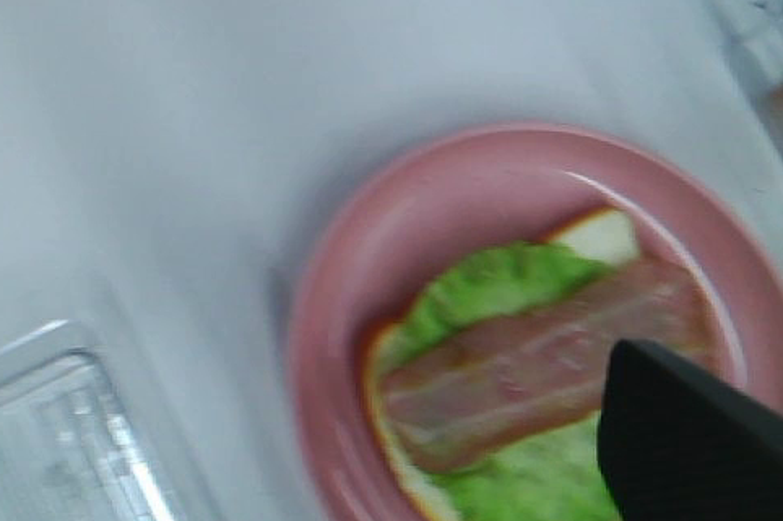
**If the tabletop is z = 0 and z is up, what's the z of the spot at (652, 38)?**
0.0 centimeters

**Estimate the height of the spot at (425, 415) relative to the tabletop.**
3.3 centimeters

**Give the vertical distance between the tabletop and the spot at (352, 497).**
1.7 centimeters

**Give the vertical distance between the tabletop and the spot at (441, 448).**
3.3 centimeters

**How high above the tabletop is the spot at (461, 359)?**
3.4 centimeters

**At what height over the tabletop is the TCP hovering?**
21.6 centimeters

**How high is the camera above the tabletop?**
33.9 centimeters

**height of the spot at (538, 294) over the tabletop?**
3.2 centimeters

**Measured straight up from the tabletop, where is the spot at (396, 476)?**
2.1 centimeters

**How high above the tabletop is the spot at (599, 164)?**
2.0 centimeters

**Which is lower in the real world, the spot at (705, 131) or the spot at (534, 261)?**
The spot at (705, 131)

